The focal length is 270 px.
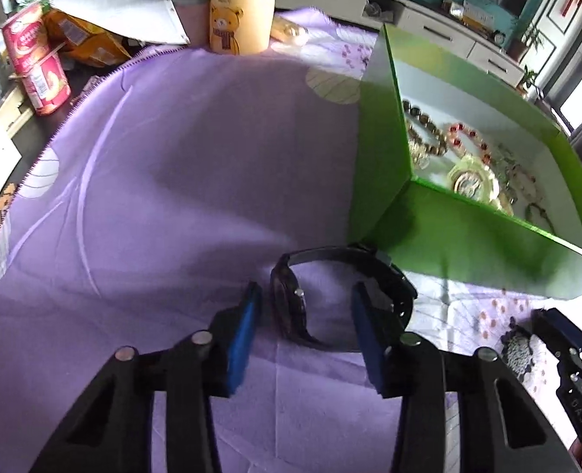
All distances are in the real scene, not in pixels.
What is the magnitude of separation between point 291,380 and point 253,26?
0.988 ft

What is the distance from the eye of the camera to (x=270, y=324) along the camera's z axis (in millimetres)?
125

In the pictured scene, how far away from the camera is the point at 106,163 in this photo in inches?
5.94

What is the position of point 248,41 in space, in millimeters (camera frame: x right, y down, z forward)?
(-48, -204, 222)

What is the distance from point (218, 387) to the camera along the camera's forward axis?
0.07 meters

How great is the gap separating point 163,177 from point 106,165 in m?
0.05

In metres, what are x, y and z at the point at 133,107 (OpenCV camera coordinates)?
(-0.137, -0.106, 0.178)

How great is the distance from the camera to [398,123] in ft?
0.34

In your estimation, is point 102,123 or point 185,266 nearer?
point 185,266

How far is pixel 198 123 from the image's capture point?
17.8cm

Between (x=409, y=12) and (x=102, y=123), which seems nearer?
(x=102, y=123)

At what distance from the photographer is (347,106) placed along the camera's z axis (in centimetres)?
21.3

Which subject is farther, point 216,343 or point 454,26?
point 454,26

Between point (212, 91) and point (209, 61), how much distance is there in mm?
61

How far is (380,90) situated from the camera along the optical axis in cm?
14.3

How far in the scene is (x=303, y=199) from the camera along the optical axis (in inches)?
6.30

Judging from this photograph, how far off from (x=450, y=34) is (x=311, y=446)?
6.798ft
